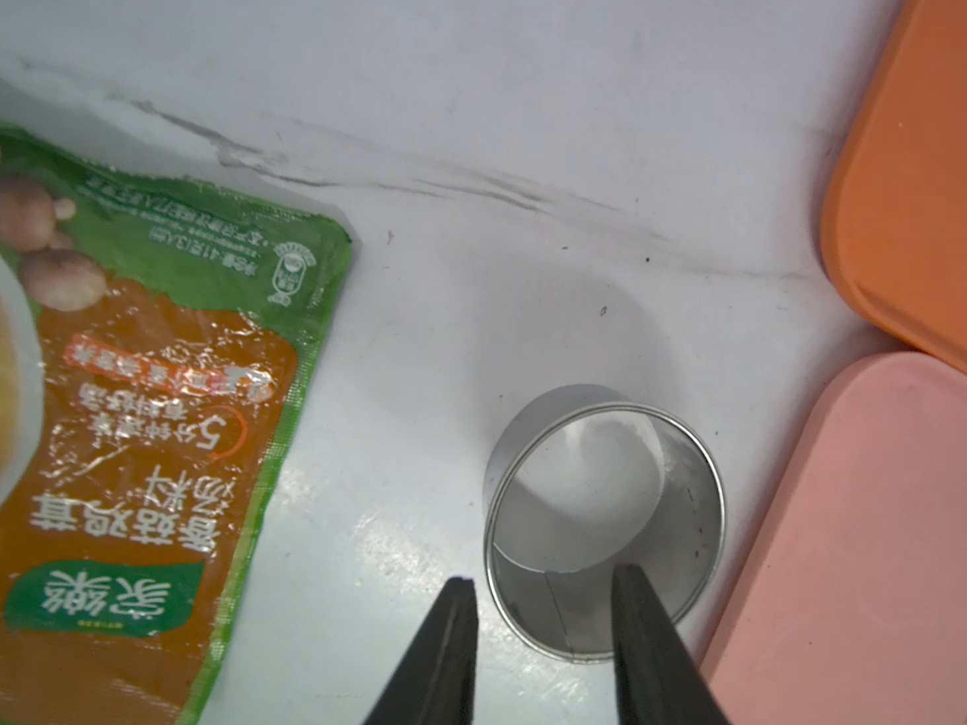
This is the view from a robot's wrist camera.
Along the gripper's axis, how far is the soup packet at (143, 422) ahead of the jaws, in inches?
1.5 inches ahead.
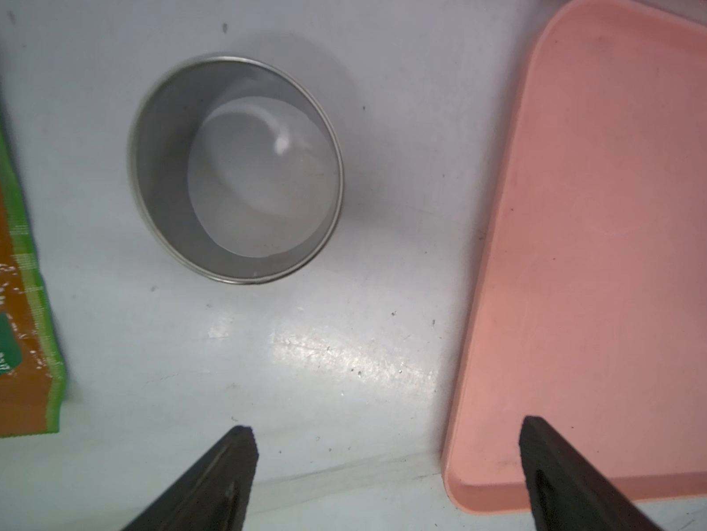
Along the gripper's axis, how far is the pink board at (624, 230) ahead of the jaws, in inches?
3.9 inches ahead.
